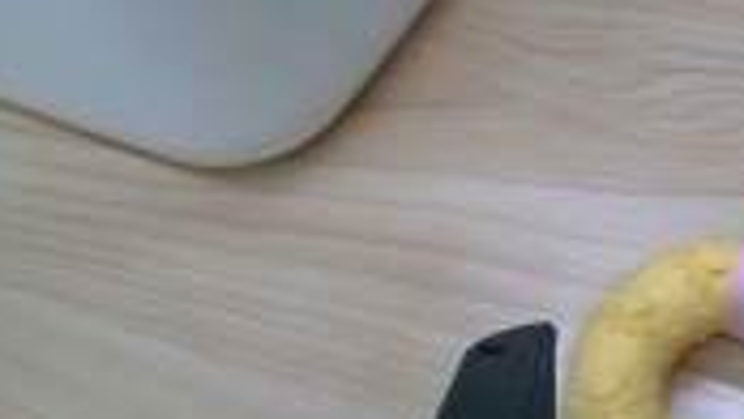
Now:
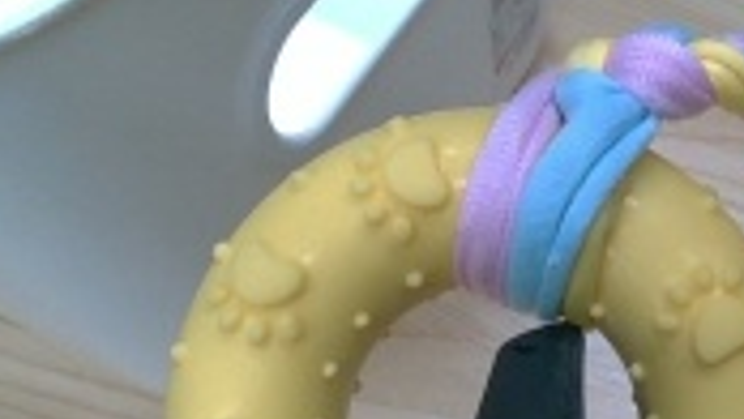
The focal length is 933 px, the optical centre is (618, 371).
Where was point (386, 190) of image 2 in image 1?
moved
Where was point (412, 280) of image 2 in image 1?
moved
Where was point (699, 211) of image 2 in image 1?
moved
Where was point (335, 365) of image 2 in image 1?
moved
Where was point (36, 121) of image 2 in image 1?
out of view
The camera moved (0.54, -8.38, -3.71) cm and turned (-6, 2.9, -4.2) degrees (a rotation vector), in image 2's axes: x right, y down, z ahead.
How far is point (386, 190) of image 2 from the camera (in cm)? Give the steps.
In image 1: it moved, so can't triangulate
Depth ≈ 9.7 cm
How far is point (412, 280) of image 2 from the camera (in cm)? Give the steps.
In image 1: it moved, so can't triangulate
Depth ≈ 10.0 cm
